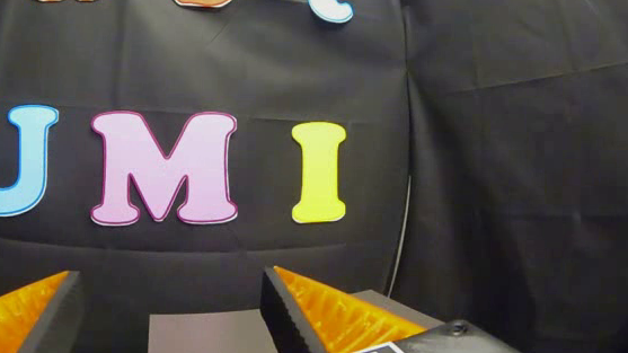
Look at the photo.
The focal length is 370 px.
Query: Which one is more distant from the lens: the point at (189, 49) or the point at (5, 309)?
Result: the point at (189, 49)
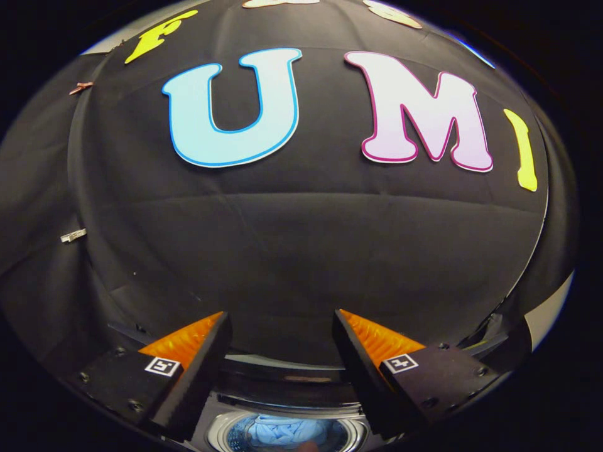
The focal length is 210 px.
Query: Which one is more distant from the lens: the point at (203, 140) or the point at (374, 289)?
Result: the point at (374, 289)
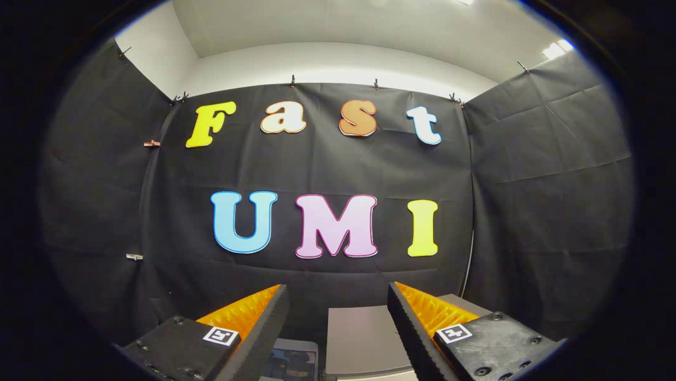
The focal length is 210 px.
Query: Which one is more distant from the lens: the grey box-shaped appliance at (366, 349) or the point at (413, 227)?
Result: the point at (413, 227)
